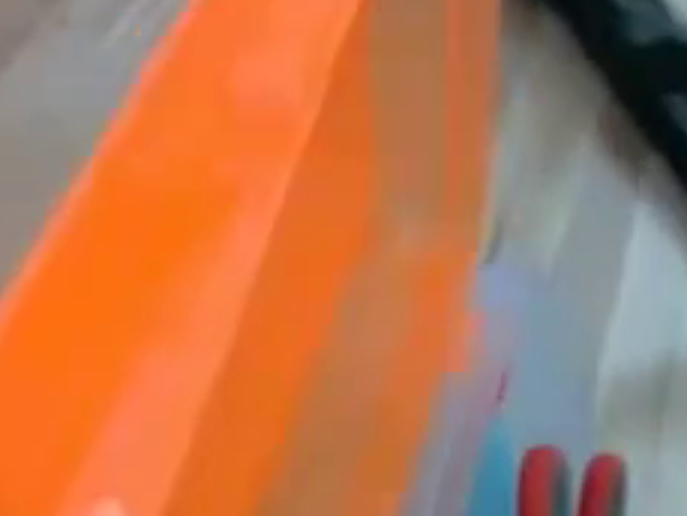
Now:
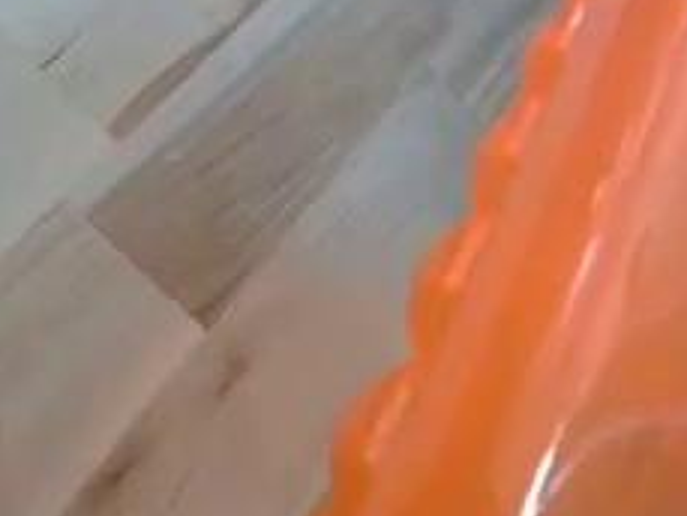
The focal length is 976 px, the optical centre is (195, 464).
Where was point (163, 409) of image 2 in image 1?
out of view
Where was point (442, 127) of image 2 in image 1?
[79, 68]
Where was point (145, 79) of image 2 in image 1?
out of view
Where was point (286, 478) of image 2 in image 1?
out of view
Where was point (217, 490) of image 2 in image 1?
out of view
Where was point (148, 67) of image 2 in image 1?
out of view
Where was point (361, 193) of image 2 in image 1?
out of view
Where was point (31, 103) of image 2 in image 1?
out of view
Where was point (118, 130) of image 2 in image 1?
out of view
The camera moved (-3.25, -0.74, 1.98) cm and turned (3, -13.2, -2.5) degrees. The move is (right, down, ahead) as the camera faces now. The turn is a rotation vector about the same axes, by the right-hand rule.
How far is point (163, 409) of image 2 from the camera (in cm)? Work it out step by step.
Match in image 1: out of view, so can't triangulate
Estimated depth ≈ 21.5 cm
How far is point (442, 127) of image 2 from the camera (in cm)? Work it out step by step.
Match in image 1: (79, 68)
Lens distortion: small
Corrected for the turn = (79, 68) rotated by (-3, 13.2, 2.5) degrees = (321, 126)
Parallax in x = 321 - 442 = -121 px
Pixels from centre = 321 - 195 = 126 px
Depth = (focal length × move right - pixels from centre × move ahead) / parallax = (976 × (-3.25) - 126 × 1.98) / (-121) = (-3172 - 249.48) / (-121) = -3421.48 / (-121) = 28.3 cm
